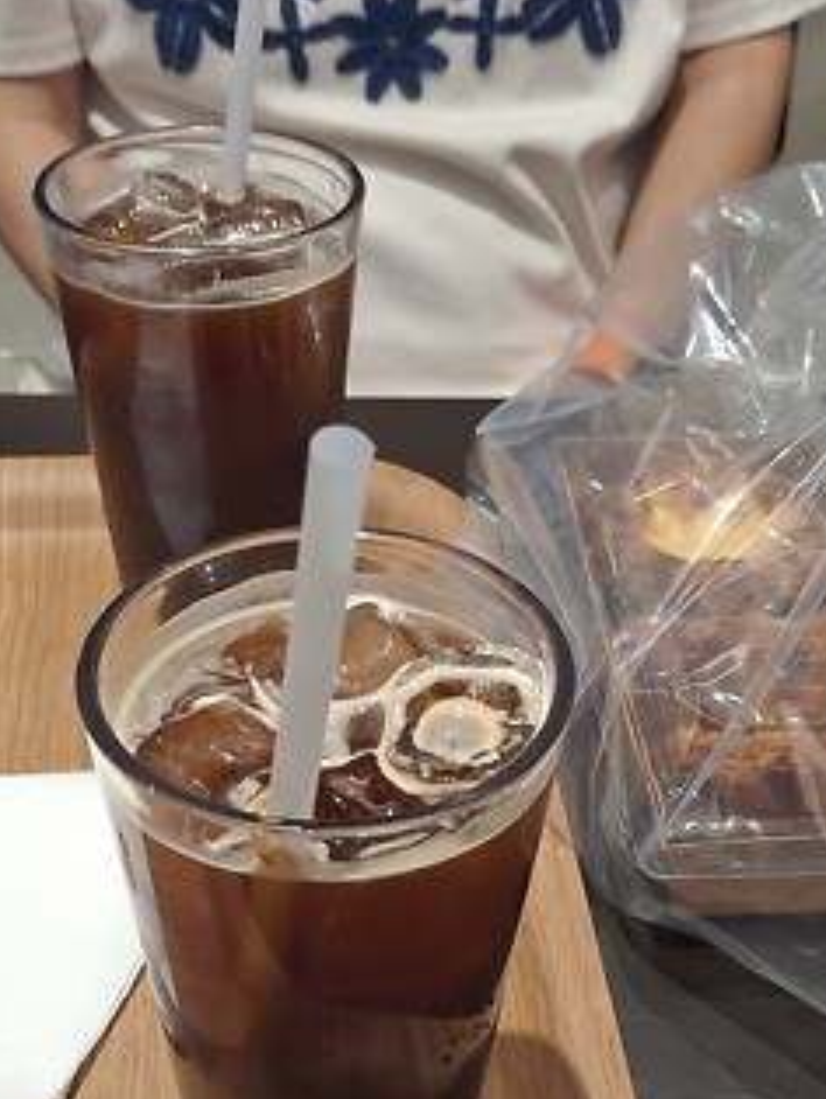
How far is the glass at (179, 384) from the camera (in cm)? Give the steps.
Endpoints: (141, 131), (141, 580)
Physical size ≈ 13.6 cm
Size in the image = 580 − 131 = 449 px
Focal length ≈ 1670 px
Distance = focal length × physical size / size in the image = 1670 × 13.6 / 449 = 50.6 cm
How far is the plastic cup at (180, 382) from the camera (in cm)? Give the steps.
Endpoints: (136, 132), (133, 584)
Physical size ≈ 13.7 cm
Size in the image = √((136 − 133)² + (584 − 132)²) = 452 px
Distance = focal length × physical size / size in the image = 1670 × 13.7 / 452 = 50.6 cm
